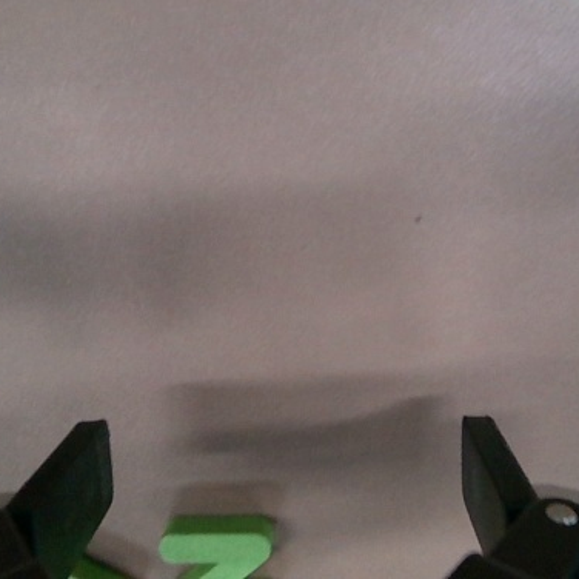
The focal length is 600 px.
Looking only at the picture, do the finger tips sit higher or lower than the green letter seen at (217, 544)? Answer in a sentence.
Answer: The finger tips are higher in the picture.
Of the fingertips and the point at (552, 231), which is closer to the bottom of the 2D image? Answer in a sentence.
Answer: The fingertips are nearer the bottom of the 2D image than the point at (552, 231).
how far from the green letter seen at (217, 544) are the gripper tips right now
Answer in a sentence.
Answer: Measured at the fingertips, my distance to the green letter seen at (217, 544) is 1.5in.
